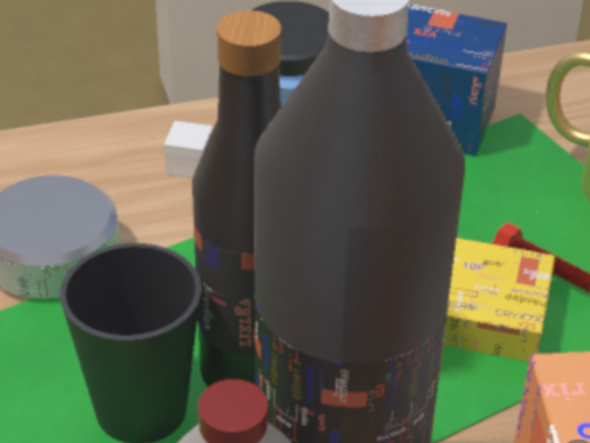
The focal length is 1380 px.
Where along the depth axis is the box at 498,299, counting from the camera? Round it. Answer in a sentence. I'd say 0.81 m.
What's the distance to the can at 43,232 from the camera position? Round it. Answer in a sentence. That's 0.83 m.
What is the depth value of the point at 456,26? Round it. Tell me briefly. Somewhere near 0.95 m.
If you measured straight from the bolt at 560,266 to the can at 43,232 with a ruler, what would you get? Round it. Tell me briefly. roughly 0.32 m
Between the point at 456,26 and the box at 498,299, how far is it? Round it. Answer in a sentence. My estimate is 0.23 m.
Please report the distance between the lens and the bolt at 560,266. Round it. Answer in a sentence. The camera is 0.85 m from the bolt at 560,266.
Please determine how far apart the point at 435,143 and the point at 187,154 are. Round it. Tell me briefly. Estimated: 0.39 m.
